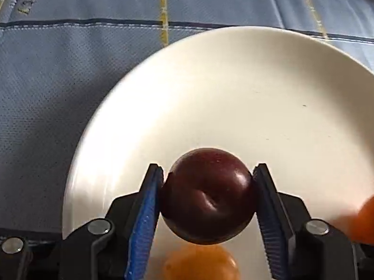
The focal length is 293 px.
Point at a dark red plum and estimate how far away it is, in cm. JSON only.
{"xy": [209, 201], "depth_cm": 10.2}
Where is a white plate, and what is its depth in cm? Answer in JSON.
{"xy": [258, 82], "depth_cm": 20.6}
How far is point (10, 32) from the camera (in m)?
0.20
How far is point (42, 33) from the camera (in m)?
0.20
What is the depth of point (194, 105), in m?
0.18
